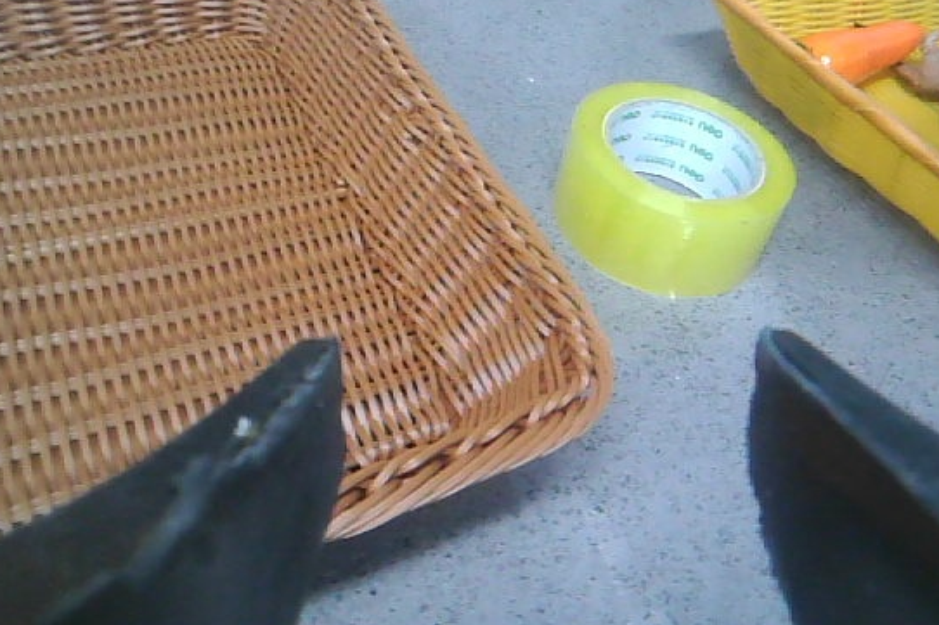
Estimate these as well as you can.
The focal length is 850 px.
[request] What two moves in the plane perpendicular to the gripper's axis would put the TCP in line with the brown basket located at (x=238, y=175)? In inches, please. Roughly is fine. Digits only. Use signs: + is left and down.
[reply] (5, 2)
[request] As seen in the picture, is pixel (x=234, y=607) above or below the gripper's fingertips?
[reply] below
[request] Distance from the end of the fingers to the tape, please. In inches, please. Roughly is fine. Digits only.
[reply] 14
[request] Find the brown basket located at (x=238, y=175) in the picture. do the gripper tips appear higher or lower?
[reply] lower
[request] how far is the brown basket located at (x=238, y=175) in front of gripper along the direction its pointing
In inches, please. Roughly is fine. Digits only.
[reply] 10
